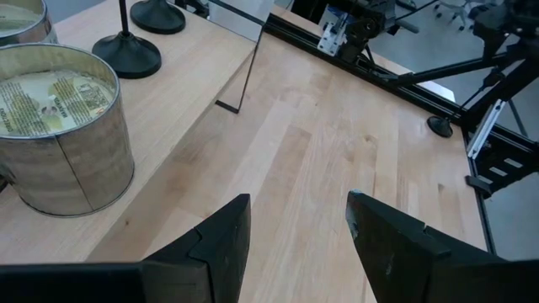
Query: quick one: wrist camera frame, up or down for the fingers to point at the black candle stick holder near <128, 51>
Reply in plain English.
Result: Up, in its own frame.
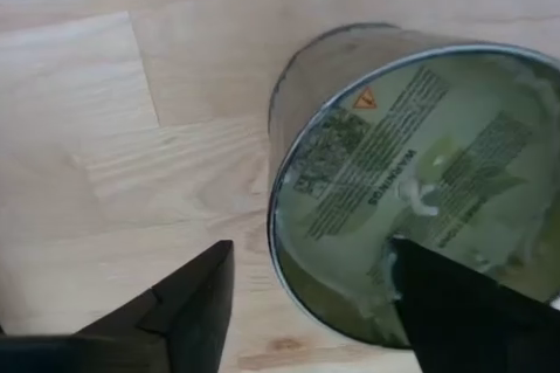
Query: quick one: wrist camera frame, up or down for the fingers to point at the can
Reply in plain English.
Result: Up, in its own frame.
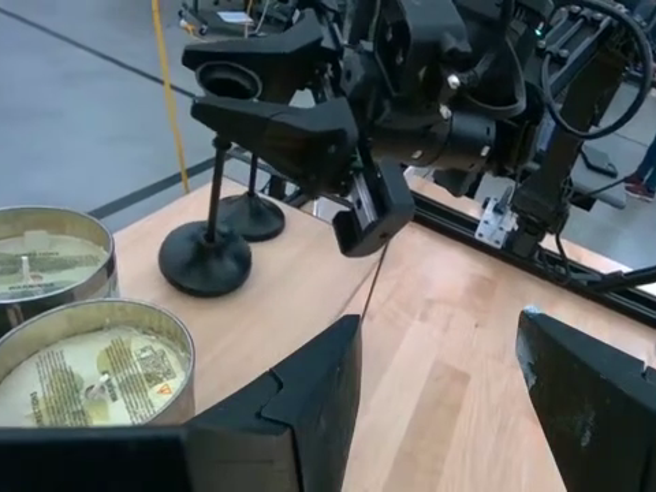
Query: quick one: wrist camera frame, up or down for the fingers to point at the can near <89, 368>
Reply in plain English.
Result: Down, in its own frame.
